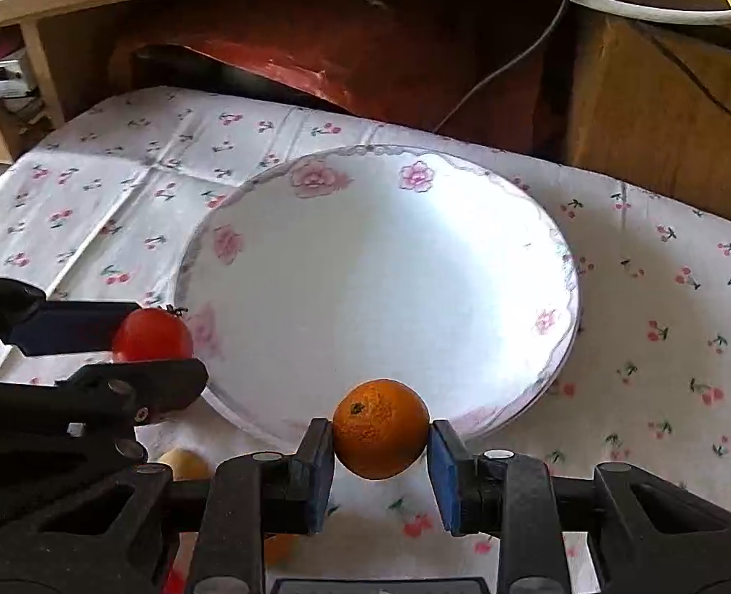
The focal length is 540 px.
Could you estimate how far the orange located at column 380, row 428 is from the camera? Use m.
0.140 m
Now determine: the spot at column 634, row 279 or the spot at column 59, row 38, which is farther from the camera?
the spot at column 59, row 38
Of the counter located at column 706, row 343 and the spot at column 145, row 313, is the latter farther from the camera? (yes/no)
no
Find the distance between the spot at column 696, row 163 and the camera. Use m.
0.277 m
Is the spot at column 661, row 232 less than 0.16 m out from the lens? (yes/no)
no
